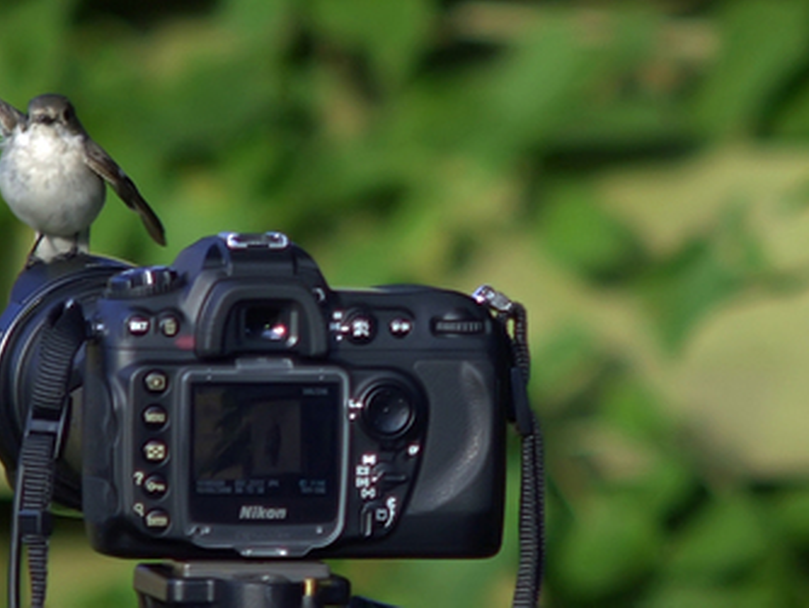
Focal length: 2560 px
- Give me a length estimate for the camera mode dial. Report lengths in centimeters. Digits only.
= 2.3
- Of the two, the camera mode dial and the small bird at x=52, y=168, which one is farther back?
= small bird
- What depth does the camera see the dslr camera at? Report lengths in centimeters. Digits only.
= 78.0
